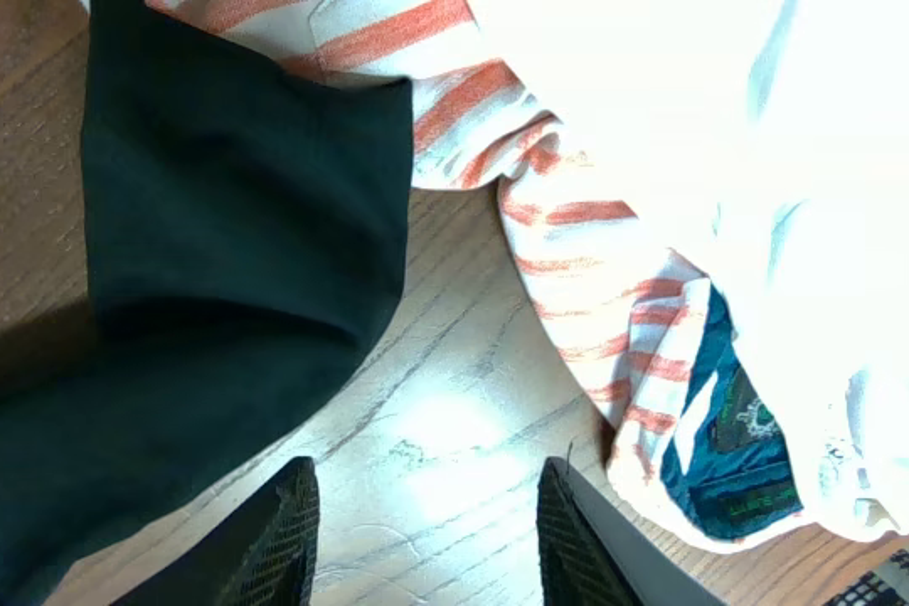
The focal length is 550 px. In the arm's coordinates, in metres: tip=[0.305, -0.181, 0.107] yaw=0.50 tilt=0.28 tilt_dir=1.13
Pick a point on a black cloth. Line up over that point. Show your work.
Black cloth: at (249, 162)
Where the gripper would land: (365, 326)
Error right in the picture ≈ -0.033 m
Error up in the picture ≈ 0.056 m
Picture right, in the arm's axes = (cos(yaw), sin(yaw)) = (cos(0.50), sin(0.50)) = (0.878, 0.479)
Picture up, in the arm's axes = (-sin(yaw), cos(yaw)) = (-0.479, 0.878)
Move = error right * picture right + error up * picture up = -0.033 * (0.878, 0.479) + 0.056 * (-0.479, 0.878) = (-0.056, 0.033) m
Target = tip + move = (0.305, -0.181) + (-0.056, 0.033) = (0.249, -0.148) m
Distance to move = sqrt((-0.056)^2 + 0.033^2) = 0.065 m
Lined up before the move (within 0.02 m)? 0.065 >= 0.02, so no
